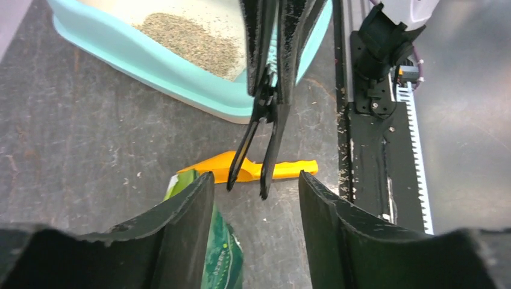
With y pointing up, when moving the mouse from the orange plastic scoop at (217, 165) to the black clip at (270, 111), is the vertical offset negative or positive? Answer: positive
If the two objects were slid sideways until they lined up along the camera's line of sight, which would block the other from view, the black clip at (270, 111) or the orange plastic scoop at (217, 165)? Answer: the black clip
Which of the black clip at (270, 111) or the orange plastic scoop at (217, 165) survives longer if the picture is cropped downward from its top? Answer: the orange plastic scoop
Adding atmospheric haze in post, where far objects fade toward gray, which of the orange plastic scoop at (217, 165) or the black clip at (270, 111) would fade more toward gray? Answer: the orange plastic scoop
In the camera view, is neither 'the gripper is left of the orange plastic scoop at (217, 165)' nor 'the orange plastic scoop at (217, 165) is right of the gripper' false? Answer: no
